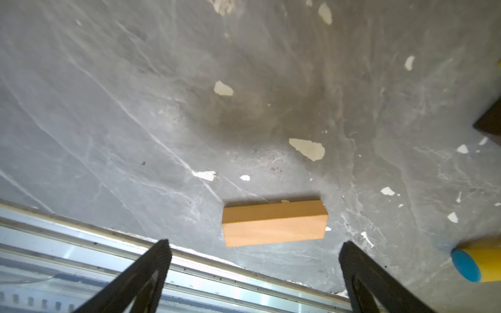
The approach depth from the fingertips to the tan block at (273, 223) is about 2.5cm.
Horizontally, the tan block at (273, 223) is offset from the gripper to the right.
